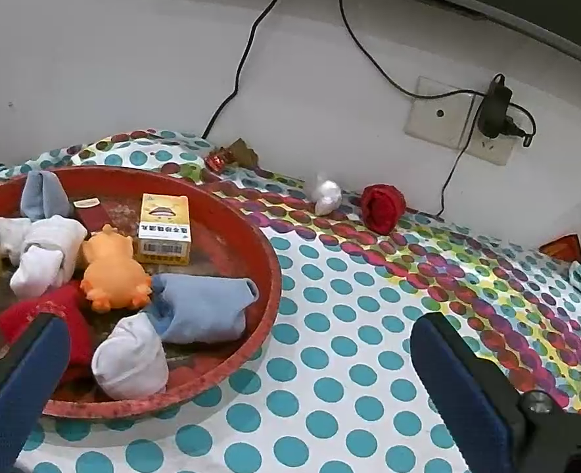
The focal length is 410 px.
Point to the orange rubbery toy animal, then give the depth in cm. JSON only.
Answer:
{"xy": [114, 272], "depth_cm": 29.7}

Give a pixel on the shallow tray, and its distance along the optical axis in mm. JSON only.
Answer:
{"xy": [242, 238], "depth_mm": 417}

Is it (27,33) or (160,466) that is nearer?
(160,466)

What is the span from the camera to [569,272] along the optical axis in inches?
21.33

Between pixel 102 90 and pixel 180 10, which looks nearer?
pixel 180 10

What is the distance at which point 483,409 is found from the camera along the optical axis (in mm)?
75

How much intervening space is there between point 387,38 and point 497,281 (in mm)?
364

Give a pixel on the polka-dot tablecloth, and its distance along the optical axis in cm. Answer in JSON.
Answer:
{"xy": [340, 410], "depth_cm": 29.1}

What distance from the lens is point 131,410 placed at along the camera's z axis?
8.22 inches

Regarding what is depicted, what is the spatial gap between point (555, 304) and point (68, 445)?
1.905 feet

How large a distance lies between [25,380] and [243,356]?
19.8 cm

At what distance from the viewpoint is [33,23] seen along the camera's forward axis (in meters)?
0.566

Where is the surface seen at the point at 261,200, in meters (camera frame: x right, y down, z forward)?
(-0.038, -0.048, 0.541)

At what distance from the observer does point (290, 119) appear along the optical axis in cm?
58.8

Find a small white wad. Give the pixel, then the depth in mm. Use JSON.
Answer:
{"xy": [325, 197], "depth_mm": 532}

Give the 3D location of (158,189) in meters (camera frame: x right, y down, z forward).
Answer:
(-0.154, -0.055, 0.454)

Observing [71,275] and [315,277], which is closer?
[71,275]

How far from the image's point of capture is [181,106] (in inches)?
23.86

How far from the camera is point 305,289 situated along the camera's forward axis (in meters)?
0.407

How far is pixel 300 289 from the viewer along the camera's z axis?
40.4cm

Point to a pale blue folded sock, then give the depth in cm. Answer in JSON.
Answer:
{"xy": [208, 301], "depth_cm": 30.1}

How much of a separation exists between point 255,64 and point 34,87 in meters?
0.455
